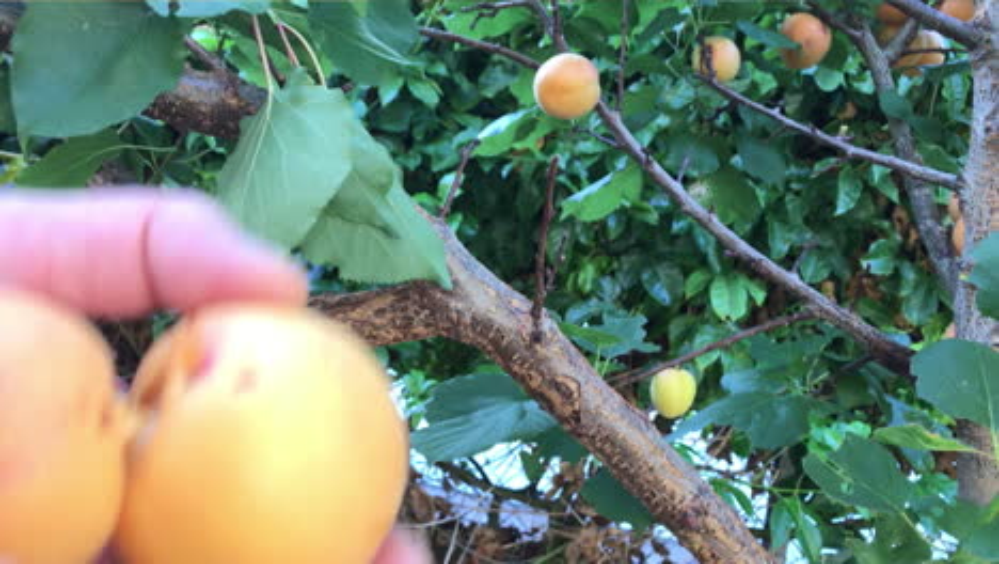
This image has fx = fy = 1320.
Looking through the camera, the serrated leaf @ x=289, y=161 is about 0.592 metres away.
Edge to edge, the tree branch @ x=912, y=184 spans 0.016 metres.
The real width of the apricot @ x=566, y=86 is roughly 0.046 metres.
